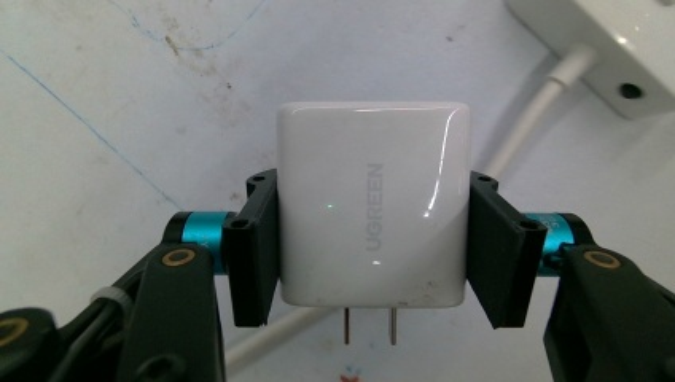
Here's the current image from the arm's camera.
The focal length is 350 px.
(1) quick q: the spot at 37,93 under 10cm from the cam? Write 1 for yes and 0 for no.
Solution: 0
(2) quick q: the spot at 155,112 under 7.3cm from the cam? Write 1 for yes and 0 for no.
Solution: 0
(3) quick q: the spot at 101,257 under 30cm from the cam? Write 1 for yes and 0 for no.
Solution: 1
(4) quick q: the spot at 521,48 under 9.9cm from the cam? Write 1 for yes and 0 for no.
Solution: 0
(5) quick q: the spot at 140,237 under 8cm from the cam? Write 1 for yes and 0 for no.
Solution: 0
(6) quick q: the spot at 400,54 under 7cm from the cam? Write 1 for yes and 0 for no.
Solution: 0
